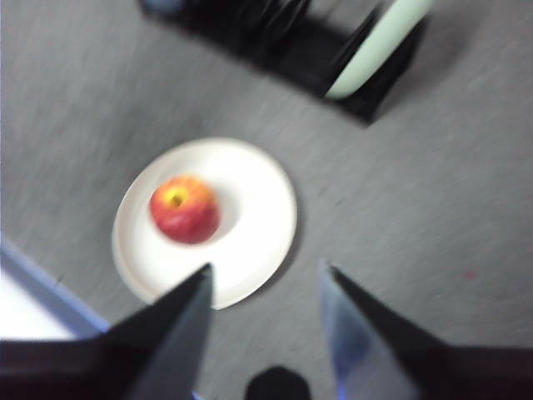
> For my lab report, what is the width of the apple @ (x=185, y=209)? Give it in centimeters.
7.5 centimeters
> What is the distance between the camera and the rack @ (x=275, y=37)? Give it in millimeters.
511 millimeters
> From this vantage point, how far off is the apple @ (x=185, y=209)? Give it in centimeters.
37.9 centimeters
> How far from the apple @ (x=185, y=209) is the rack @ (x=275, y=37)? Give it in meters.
0.281 meters
